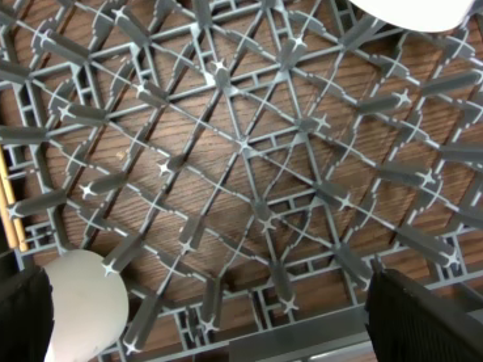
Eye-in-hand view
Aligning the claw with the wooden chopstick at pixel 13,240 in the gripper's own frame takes 162 mm left and 152 mm down.
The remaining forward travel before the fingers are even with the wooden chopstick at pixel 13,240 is 207 mm.
